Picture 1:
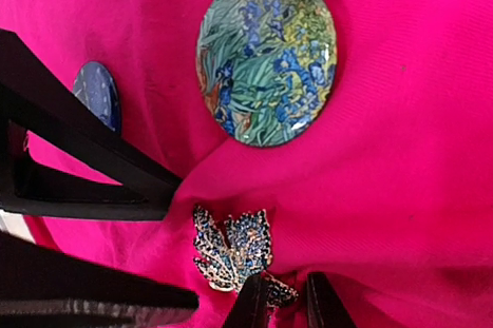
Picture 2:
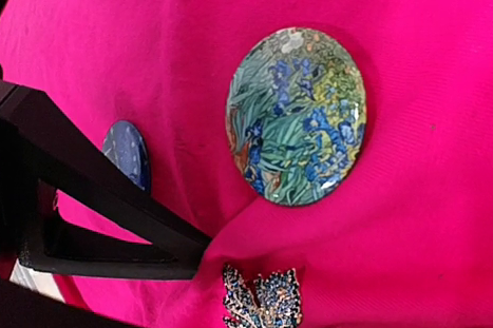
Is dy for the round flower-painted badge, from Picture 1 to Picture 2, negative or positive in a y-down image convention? positive
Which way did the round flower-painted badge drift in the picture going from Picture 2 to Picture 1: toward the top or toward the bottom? toward the top
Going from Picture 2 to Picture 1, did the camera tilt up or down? down
